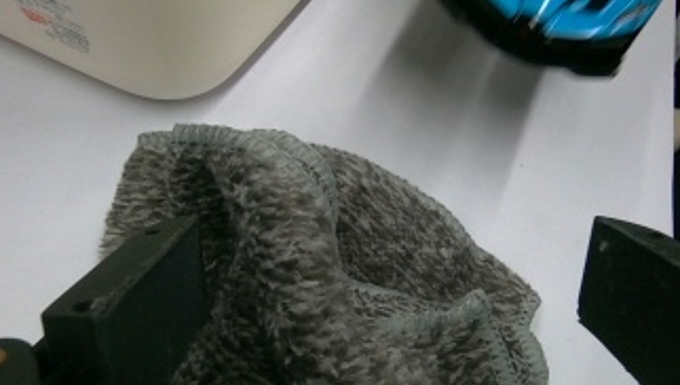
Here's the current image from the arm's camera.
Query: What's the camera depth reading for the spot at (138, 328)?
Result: 6.6 centimeters from the camera.
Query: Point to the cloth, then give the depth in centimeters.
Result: (349, 303), 9.3 centimeters
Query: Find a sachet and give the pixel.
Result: The camera can't see the sachet from here.
